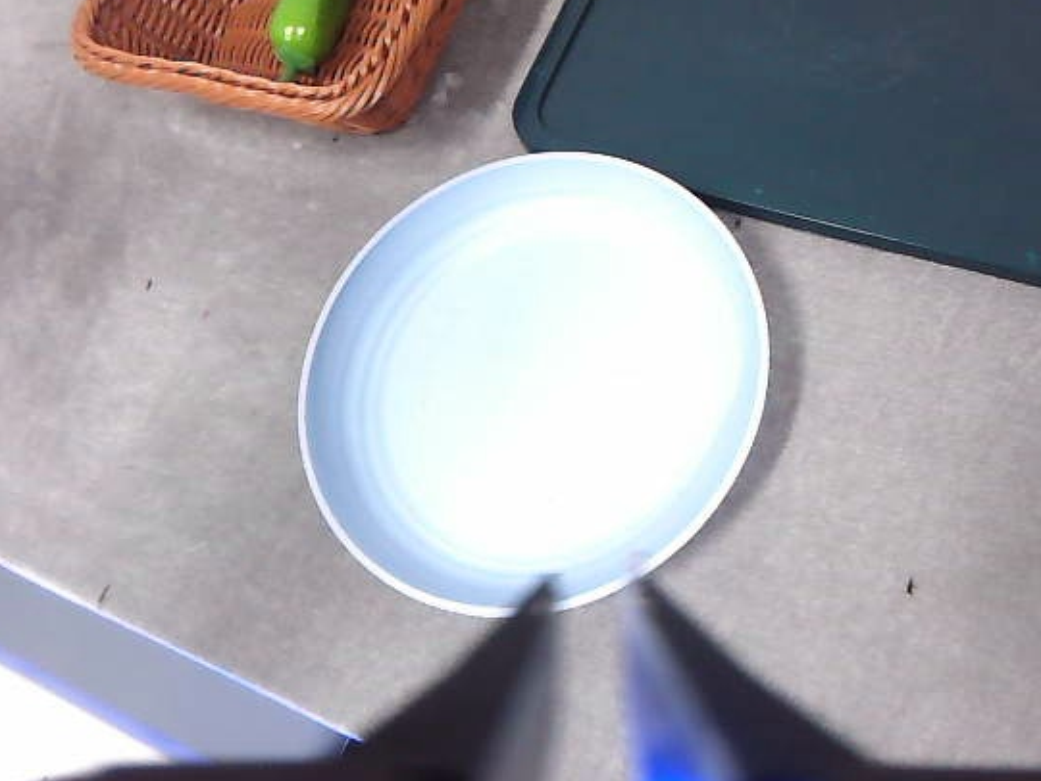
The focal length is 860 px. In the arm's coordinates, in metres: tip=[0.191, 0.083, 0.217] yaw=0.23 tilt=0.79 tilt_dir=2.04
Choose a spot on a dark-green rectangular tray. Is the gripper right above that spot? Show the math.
Dark-green rectangular tray: at (868, 104)
Where the gripper would land: (730, 727)
Offset right in the image ≈ 0.074 m
Offset up in the image ≈ 0.249 m
Image right, in the arm's axes = (cos(yaw), sin(yaw)) = (cos(0.23), sin(0.23)) = (0.974, 0.228)
Image up, in the arm's axes = (-sin(yaw), cos(yaw)) = (-0.228, 0.974)
Move = offset right × image right + offset up × image up = 0.074 × (0.974, 0.228) + 0.249 × (-0.228, 0.974) = (0.015, 0.259) m
Goal = tip + move = (0.191, 0.083) + (0.015, 0.259) = (0.206, 0.342) m
Length of the move = √(0.015² + 0.259²) = 0.259 m
Lined up (within 0.02 m)? 0.259 ≥ 0.02, so no
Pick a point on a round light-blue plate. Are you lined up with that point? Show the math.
Round light-blue plate: at (535, 377)
Where the gripper would land: (730, 727)
Offset right in the image ≈ -0.075 m
Offset up in the image ≈ 0.144 m
Image right, in the arm's axes = (cos(yaw), sin(yaw)) = (cos(0.23), sin(0.23)) = (0.974, 0.228)
Image up, in the arm's axes = (-sin(yaw), cos(yaw)) = (-0.228, 0.974)
Move = offset right × image right + offset up × image up = -0.075 × (0.974, 0.228) + 0.144 × (-0.228, 0.974) = (-0.106, 0.123) m
Goal = tip + move = (0.191, 0.083) + (-0.106, 0.123) = (0.085, 0.206) m
Length of the move = √((-0.106)² + 0.123²) = 0.162 m
Lined up (within 0.02 m)? 0.162 ≥ 0.02, so no
